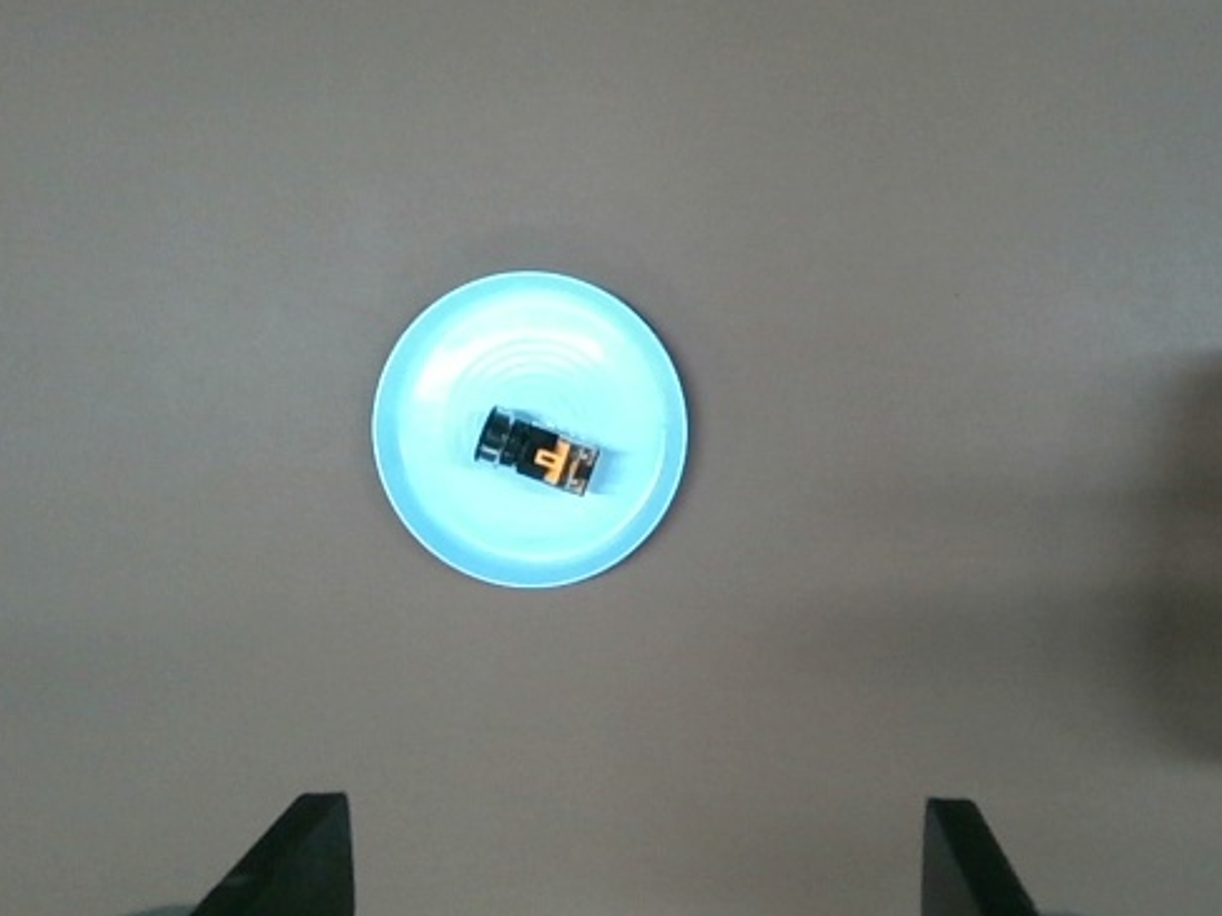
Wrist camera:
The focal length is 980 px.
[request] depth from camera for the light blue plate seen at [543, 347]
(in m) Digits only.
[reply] 0.577
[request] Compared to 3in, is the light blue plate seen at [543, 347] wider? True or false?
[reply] true
